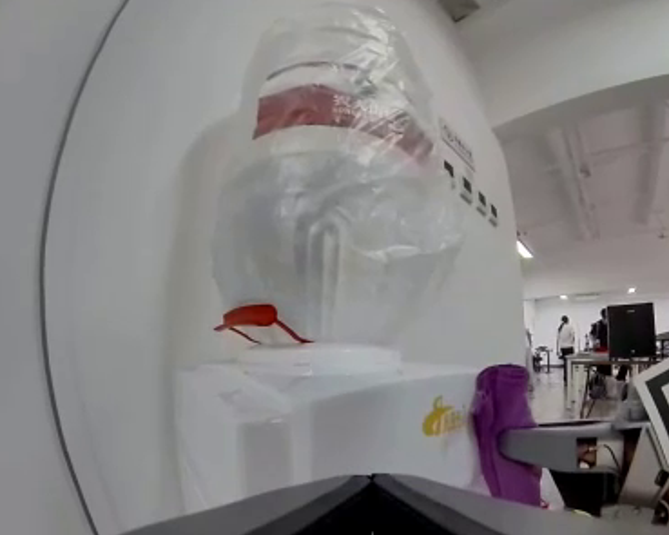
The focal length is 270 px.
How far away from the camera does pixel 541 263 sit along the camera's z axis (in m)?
5.240

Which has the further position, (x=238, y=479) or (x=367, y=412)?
(x=367, y=412)

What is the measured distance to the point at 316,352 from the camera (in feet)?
0.753

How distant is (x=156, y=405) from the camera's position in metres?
0.287

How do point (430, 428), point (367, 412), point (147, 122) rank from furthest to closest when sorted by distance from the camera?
1. point (147, 122)
2. point (430, 428)
3. point (367, 412)

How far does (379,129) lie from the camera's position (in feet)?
0.869

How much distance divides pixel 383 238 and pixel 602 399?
17.336 feet

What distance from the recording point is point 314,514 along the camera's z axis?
0.059 meters

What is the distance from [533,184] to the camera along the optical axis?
3.543 m

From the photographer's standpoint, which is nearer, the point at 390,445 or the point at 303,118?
the point at 390,445

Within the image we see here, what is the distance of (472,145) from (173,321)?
52.64 inches

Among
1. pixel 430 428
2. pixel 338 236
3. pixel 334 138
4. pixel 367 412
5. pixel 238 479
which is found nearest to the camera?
pixel 238 479

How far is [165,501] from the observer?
248mm

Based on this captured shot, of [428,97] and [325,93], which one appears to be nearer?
[325,93]

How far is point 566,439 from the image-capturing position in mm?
129

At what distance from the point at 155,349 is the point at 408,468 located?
32.4cm

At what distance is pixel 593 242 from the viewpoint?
4.521 meters

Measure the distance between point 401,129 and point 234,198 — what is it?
18.0 centimetres

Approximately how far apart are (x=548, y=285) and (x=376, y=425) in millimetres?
6854

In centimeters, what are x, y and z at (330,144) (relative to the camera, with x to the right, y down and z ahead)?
(-0.5, -11.0, 24.4)

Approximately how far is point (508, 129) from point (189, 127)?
5.893 feet

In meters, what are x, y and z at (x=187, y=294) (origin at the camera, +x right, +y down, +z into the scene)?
(-0.196, 0.030, 0.350)

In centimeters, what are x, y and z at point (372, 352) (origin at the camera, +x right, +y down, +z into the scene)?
(3.6, 8.2, 25.2)
